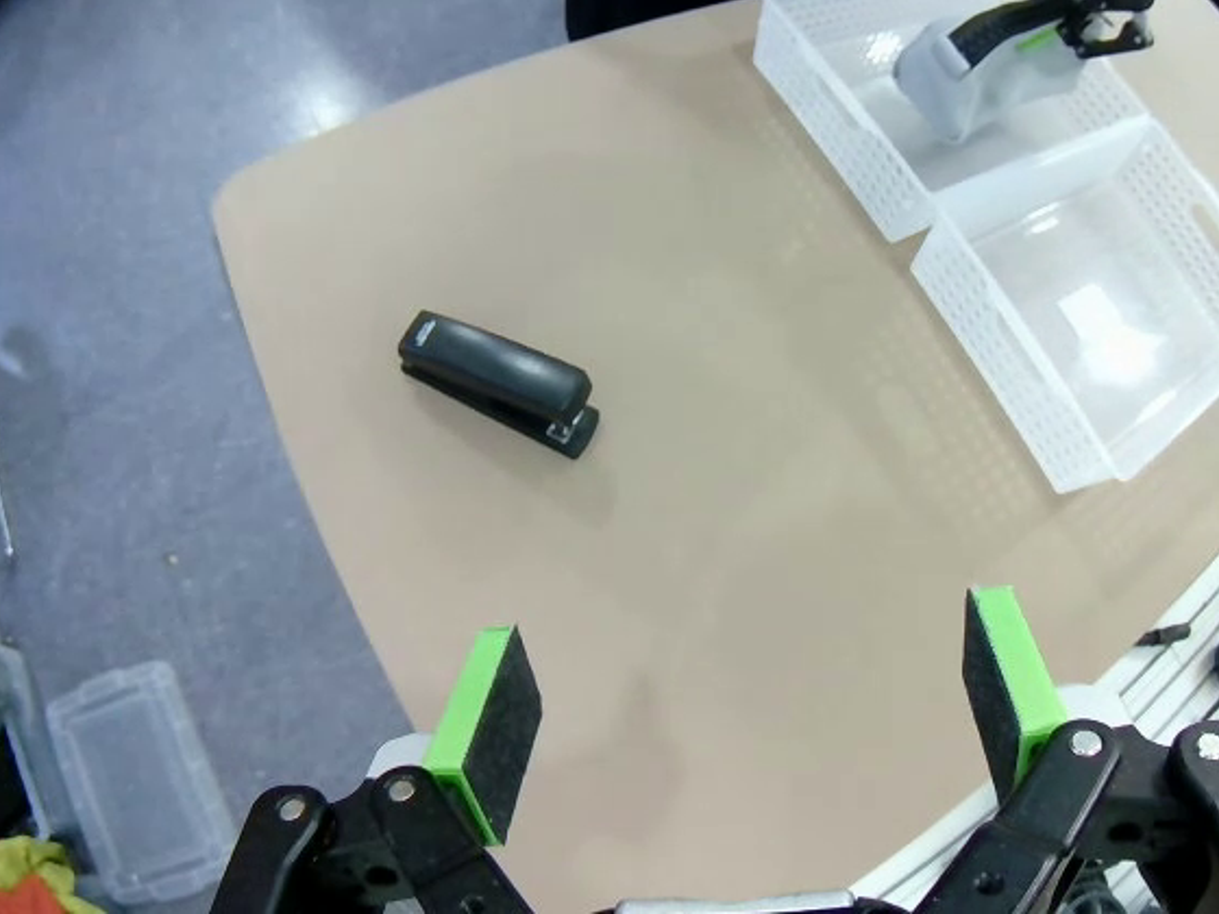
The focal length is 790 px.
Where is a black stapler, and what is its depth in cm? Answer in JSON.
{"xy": [536, 392], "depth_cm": 40.4}
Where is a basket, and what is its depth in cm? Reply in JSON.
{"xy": [836, 31], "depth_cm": 60.3}
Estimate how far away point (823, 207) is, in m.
0.551
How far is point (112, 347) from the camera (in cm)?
132.9
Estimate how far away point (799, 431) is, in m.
0.485
